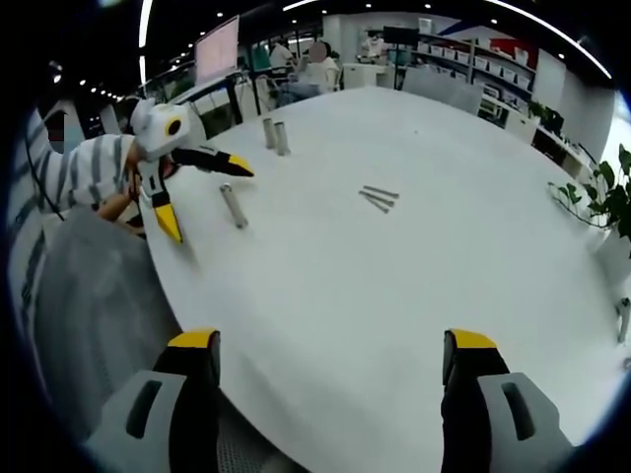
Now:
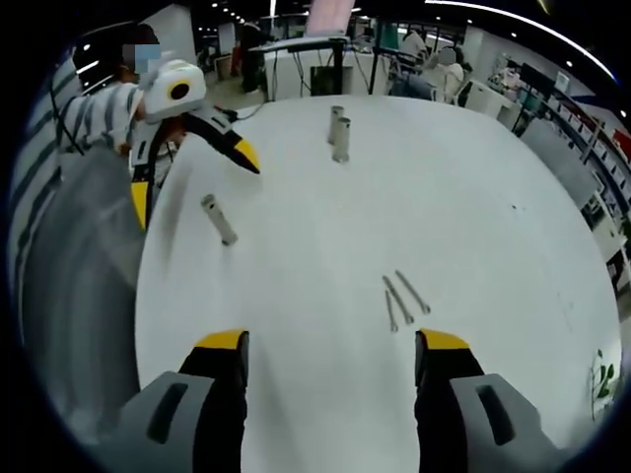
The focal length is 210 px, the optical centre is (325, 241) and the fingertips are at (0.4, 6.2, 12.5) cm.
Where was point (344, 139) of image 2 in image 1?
[283, 138]
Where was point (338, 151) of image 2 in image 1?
[281, 149]
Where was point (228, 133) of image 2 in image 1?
[218, 154]
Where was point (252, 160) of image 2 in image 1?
[246, 167]
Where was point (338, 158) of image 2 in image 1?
[284, 152]
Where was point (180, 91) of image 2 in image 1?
[175, 127]
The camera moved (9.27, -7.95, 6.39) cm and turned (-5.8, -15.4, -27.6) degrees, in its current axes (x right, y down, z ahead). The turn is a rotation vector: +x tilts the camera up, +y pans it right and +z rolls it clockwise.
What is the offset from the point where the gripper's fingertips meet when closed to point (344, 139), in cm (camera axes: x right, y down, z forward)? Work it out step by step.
Same point in image 1: (283, 138)
Lens distortion: small
With the camera's turn undone = (283, 138) rotated by (5.8, 15.4, 27.6) degrees = (399, 114)
Parallax in x = 399 - 344 = 55 px
Pixels from centre = 399 - 325 = 74 px
Depth = (focal length · move right - pixels from centre · move ahead) / parallax = (210 · 9.27 - 74 · 6.39) / 55 = (1946.7 - 472.86) / 55 = 1473.84 / 55 = 26.8 cm
Right of the camera ≈ 2.7 cm
Down from the camera ≈ -14.2 cm
From the fingertips = (right, down, depth) - fingertips = (2.7, -14.2, 26.8) - (0.4, 6.2, 12.5) = (2.3, -20.4, 14.3) cm
Between the fingers? no
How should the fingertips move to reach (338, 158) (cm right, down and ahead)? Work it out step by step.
Same point in image 1: (284, 152)
Lens distortion: small
With the camera's turn undone = (284, 152) rotated by (5.8, 15.4, 27.6) degrees = (392, 129)
Parallax in x = 392 - 338 = 54 px
Pixels from centre = 392 - 325 = 67 px
Depth = (focal length · move right - pixels from centre · move ahead) / parallax = (210 · 9.27 - 67 · 6.39) / 54 = (1946.7 - 428.13) / 54 = 1518.57 / 54 = 28.1 cm
Right of the camera ≈ 1.9 cm
Down from the camera ≈ -11.8 cm
From the fingertips = (right, down, depth) - fingertips = (1.9, -11.8, 28.1) - (0.4, 6.2, 12.5) = (1.5, -18.0, 15.6) cm
Between the fingers? no
